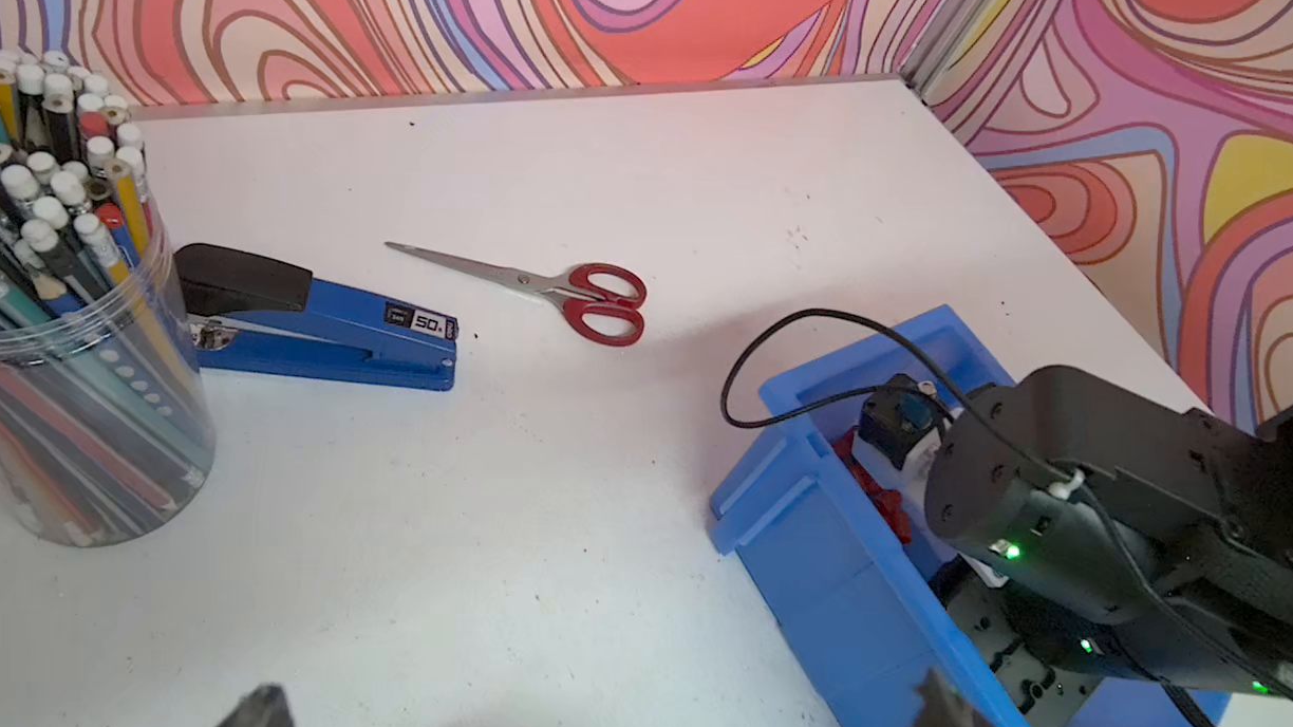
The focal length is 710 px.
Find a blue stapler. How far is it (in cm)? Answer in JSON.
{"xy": [277, 319], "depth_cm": 36.5}
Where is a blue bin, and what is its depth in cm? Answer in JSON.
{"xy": [868, 628], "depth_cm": 33.7}
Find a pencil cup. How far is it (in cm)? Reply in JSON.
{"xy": [79, 407], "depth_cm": 25.4}
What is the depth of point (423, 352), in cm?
39.5
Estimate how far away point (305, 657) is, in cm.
31.8
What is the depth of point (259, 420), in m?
0.38
